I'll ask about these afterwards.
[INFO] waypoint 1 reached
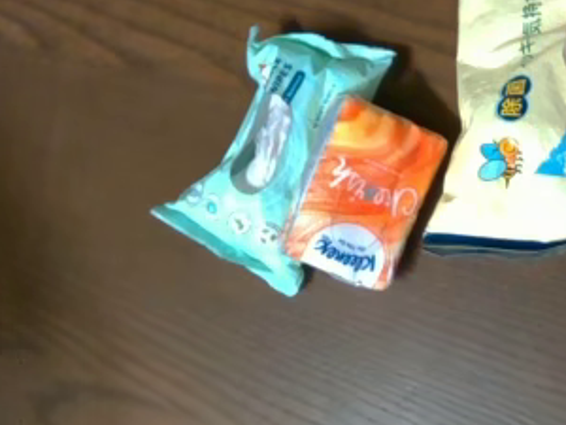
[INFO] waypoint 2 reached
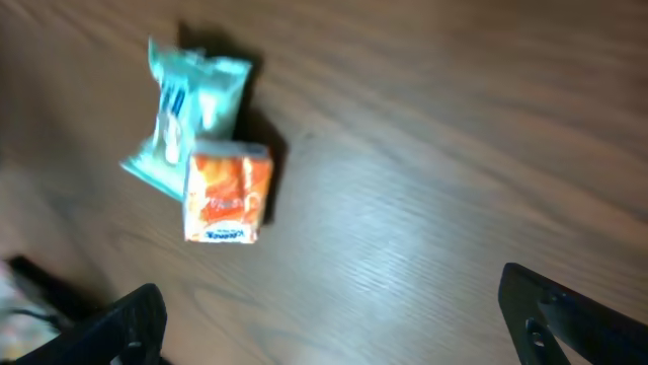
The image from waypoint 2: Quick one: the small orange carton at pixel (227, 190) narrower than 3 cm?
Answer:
No.
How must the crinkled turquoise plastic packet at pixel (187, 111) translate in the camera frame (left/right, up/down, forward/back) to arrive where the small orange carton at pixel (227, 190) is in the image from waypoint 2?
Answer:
2.3 cm right, 5.1 cm down and 0.7 cm forward.
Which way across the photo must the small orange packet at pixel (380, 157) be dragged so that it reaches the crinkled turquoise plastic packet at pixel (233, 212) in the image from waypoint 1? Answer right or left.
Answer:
Left.
